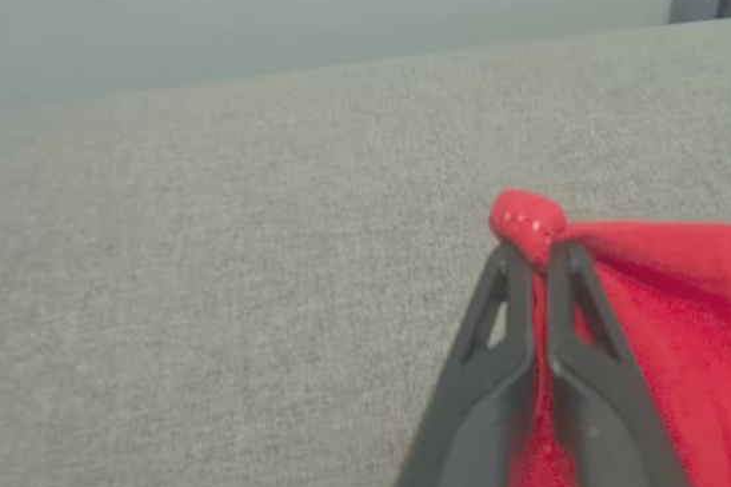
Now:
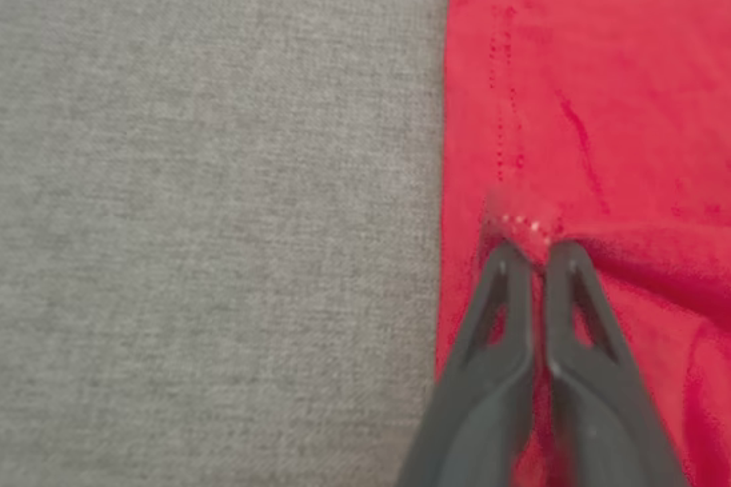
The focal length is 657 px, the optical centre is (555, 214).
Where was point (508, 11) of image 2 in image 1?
hidden
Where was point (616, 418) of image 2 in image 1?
on the gripper
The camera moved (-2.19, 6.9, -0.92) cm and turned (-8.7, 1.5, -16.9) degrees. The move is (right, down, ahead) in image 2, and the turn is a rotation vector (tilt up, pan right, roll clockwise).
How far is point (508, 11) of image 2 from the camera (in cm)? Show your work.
Match in image 1: hidden, so can't triangulate
Depth ~ 17.2 cm
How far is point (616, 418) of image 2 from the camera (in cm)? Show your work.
Match in image 1: it moves with the camera, so can't triangulate
Depth ~ 7.2 cm
